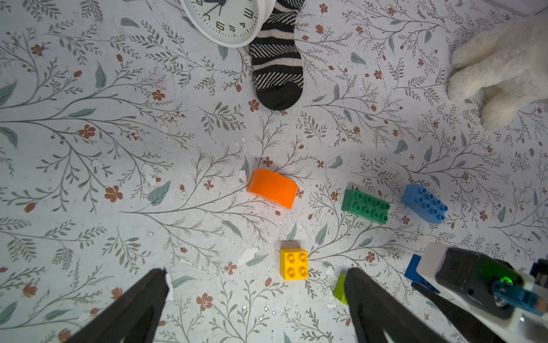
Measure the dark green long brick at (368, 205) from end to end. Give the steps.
Physical size ≈ 7.0 cm
Endpoints: (343, 197), (388, 213)
Size in pixels = √((388 − 343)² + (213 − 197)²) = 48 px
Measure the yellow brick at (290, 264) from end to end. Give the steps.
Physical size ≈ 3.6 cm
Endpoints: (280, 264), (308, 264)
Size in pixels = 308 − 280 = 28 px
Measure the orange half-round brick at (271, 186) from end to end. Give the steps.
Physical size ≈ 6.1 cm
Endpoints: (251, 177), (295, 197)
Size in pixels = √((295 − 251)² + (197 − 177)²) = 48 px
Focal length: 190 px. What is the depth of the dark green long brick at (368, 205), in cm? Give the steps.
Depth = focal length × physical size / size in pixels = 190 × 7.0 / 48 = 27.7 cm
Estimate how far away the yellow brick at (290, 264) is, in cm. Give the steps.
Depth = focal length × physical size / size in pixels = 190 × 3.6 / 28 = 24.4 cm
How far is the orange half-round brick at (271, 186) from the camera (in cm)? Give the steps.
Depth = focal length × physical size / size in pixels = 190 × 6.1 / 48 = 24.1 cm
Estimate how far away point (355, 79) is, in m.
0.322
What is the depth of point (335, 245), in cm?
28.1
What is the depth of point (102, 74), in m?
0.238
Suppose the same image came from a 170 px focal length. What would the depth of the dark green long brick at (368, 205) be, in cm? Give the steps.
Depth = focal length × physical size / size in pixels = 170 × 7.0 / 48 = 24.8 cm
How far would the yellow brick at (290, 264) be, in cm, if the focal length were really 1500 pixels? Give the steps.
Depth = focal length × physical size / size in pixels = 1500 × 3.6 / 28 = 192.9 cm
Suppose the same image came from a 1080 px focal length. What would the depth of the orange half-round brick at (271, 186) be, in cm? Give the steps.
Depth = focal length × physical size / size in pixels = 1080 × 6.1 / 48 = 137.2 cm
